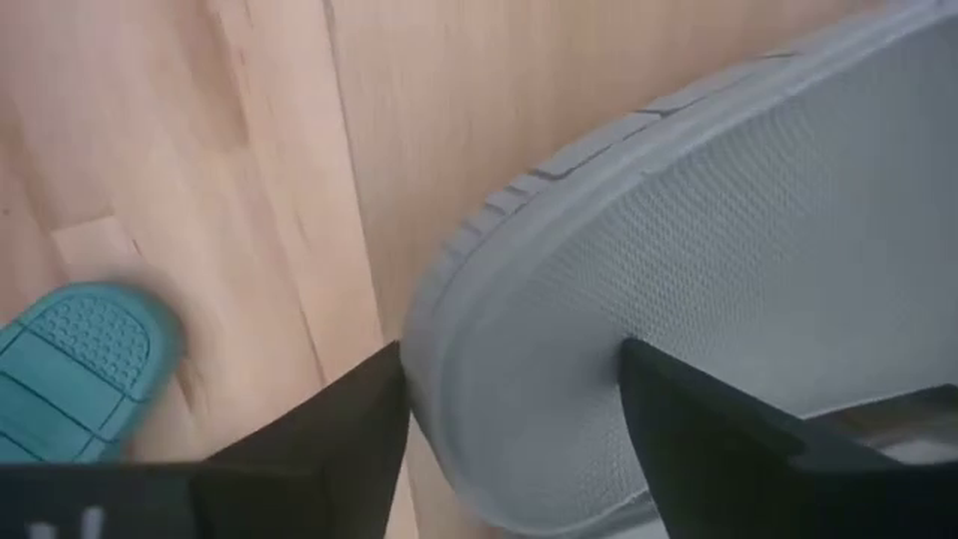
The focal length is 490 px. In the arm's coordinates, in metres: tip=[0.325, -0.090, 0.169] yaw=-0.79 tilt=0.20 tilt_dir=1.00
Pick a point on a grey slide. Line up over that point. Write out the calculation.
Grey slide: at (734, 231)
Spot straight below the gripper: (521, 356)
Offset right in the picture ~ 0.047 m
Offset up in the picture ~ 0.028 m
Picture right, in the arm's axes = (cos(yaw), sin(yaw)) = (cos(-0.79), sin(-0.79)) = (0.704, -0.710)
Picture up, in the arm's axes = (-sin(yaw), cos(yaw)) = (0.710, 0.704)
Move = offset right * picture right + offset up * picture up = 0.047 * (0.704, -0.710) + 0.028 * (0.710, 0.704) = (0.053, -0.014) m
Goal = tip + move = (0.325, -0.090) + (0.053, -0.014) = (0.378, -0.104) m
Distance to move = sqrt(0.053**2 + (-0.014)**2) = 0.055 m
Lined up before moving (within 0.02 m)? 0.055 >= 0.02, so no
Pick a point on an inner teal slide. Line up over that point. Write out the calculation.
Inner teal slide: at (92, 346)
Spot straight below the gripper: (521, 356)
Offset right in the picture ~ -0.217 m
Offset up in the picture ~ -0.043 m, ignoring height (the point only appears above the landing spot because of the viewpoint)
Picture right, in the arm's axes = (cos(yaw), sin(yaw)) = (cos(-0.79), sin(-0.79)) = (0.704, -0.710)
Picture up, in the arm's axes = (-sin(yaw), cos(yaw)) = (0.710, 0.704)
Move = offset right * picture right + offset up * picture up = -0.217 * (0.704, -0.710) + (-0.043) * (0.710, 0.704) = (-0.183, 0.124) m
Goal = tip + move = (0.325, -0.090) + (-0.183, 0.124) = (0.142, 0.034) m
Distance to move = sqrt((-0.183)**2 + 0.124**2) = 0.221 m
Lined up before moving (within 0.02 m)? 0.221 >= 0.02, so no
